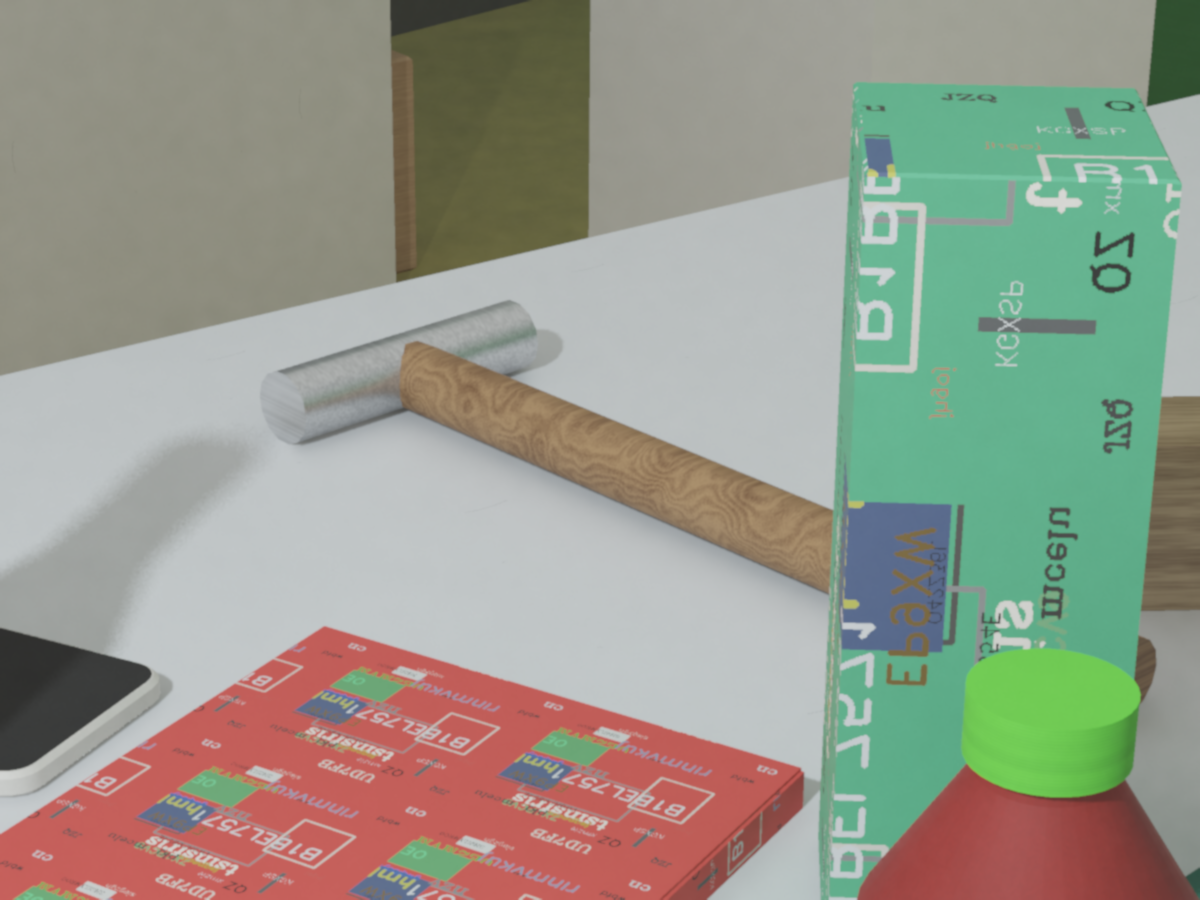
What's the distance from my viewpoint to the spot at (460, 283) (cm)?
~112.3 cm
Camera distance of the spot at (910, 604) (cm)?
~61.0 cm
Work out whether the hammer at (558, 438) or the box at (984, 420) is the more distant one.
the hammer
